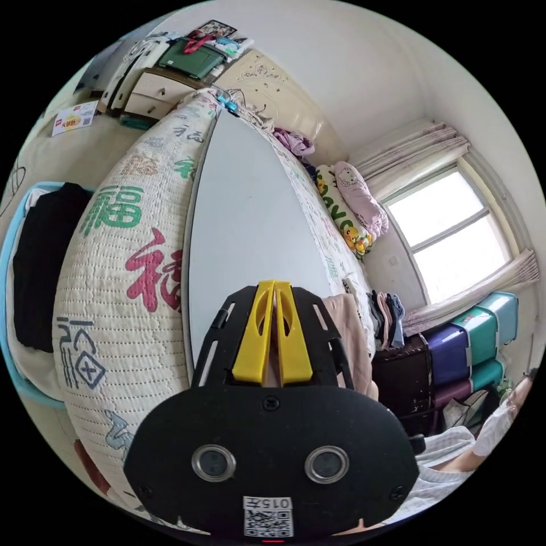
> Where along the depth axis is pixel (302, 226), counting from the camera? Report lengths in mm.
575
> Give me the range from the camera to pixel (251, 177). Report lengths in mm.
437
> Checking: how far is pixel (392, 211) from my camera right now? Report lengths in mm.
1717
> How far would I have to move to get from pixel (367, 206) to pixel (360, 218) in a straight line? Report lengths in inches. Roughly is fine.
5
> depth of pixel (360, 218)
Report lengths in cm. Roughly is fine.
122
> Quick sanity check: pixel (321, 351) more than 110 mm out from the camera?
no
